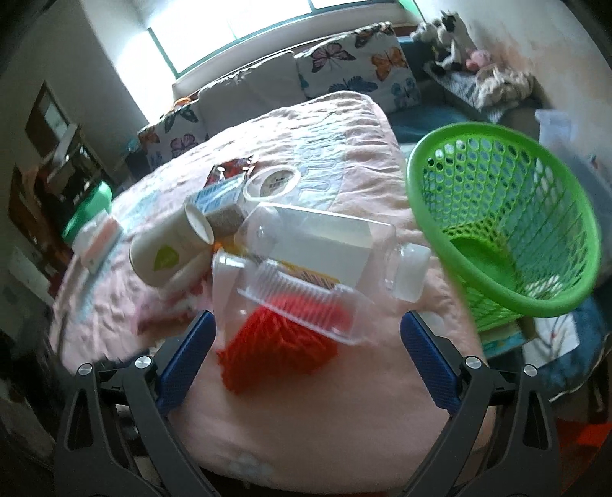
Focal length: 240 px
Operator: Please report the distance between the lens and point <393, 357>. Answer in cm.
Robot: 14.3 cm
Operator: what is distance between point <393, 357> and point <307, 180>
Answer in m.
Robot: 0.233 m
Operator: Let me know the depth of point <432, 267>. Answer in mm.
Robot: 170 mm
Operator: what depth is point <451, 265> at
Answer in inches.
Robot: 6.3 in
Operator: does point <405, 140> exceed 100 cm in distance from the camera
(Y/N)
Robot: N
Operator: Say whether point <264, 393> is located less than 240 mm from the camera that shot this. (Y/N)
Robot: Y
